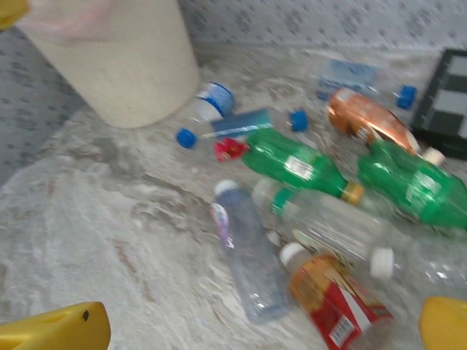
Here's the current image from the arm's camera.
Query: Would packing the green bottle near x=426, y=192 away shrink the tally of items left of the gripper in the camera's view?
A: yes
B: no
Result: B
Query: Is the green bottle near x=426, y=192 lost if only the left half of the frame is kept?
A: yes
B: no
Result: A
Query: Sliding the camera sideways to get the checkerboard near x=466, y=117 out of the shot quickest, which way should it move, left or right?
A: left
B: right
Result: A
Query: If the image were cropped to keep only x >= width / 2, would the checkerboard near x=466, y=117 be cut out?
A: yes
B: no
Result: B
